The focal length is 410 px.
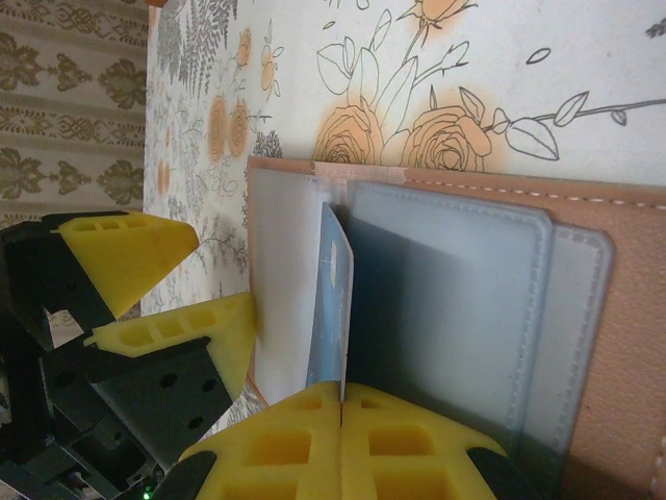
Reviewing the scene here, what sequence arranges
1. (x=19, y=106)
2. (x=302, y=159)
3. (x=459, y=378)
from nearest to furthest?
(x=459, y=378) → (x=302, y=159) → (x=19, y=106)

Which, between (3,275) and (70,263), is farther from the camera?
(70,263)

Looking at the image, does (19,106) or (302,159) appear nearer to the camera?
(302,159)

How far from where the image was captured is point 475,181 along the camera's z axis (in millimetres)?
81

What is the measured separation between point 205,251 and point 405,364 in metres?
0.20

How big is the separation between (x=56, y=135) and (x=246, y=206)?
1.670ft

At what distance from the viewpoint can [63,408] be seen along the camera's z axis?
122 mm

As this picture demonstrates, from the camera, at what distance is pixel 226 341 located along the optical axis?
0.496 ft

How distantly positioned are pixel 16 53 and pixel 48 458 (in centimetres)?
58.9

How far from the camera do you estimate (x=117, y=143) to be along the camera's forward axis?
0.59 meters

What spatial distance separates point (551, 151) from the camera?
6.9 centimetres

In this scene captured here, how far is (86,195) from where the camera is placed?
0.59m

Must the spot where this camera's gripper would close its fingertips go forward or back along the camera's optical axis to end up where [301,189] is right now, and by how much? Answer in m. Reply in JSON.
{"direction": "forward", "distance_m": 0.048}

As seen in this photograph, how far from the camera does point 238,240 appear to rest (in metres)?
0.21

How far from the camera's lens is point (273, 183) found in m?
0.16

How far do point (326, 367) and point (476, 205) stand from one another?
0.06 m

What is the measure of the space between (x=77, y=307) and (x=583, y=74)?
0.23 m

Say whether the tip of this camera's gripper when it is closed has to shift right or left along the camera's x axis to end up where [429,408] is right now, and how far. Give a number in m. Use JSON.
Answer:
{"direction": "right", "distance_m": 0.020}

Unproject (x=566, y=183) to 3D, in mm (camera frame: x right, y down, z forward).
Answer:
(38, -11, 66)

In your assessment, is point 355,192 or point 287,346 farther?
point 287,346

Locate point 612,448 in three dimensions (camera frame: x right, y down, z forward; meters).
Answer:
(0.042, 0.030, 0.061)

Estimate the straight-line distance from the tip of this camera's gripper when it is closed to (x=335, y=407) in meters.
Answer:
0.02

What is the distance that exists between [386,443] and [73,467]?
0.13 meters

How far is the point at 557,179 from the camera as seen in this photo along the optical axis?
68 millimetres

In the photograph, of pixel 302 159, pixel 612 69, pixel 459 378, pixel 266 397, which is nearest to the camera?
pixel 612 69

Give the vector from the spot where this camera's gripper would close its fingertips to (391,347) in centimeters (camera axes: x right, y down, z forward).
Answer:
(1.3, -1.1, 1.0)

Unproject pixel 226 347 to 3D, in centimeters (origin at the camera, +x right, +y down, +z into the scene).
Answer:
(-4.1, 3.6, 15.1)
